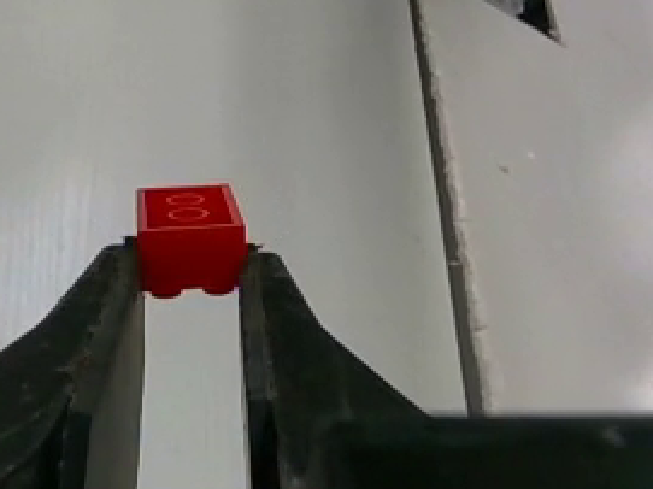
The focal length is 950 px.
The distance between the lens and the surface at (x=297, y=10) is 449 millimetres.
The distance between the lens and the surface at (x=59, y=213) is 316 millimetres.
The distance between the lens and the surface at (x=480, y=119) is 513 millimetres.
The distance between the lens and the surface at (x=615, y=18) is 689 millimetres.
The distance between the lens and the surface at (x=256, y=297) is 124 millimetres.
The distance between the lens and the surface at (x=136, y=59) is 366 millimetres.
The surface at (x=256, y=297) lies at a distance from the surface at (x=285, y=80) of about 310 millimetres.
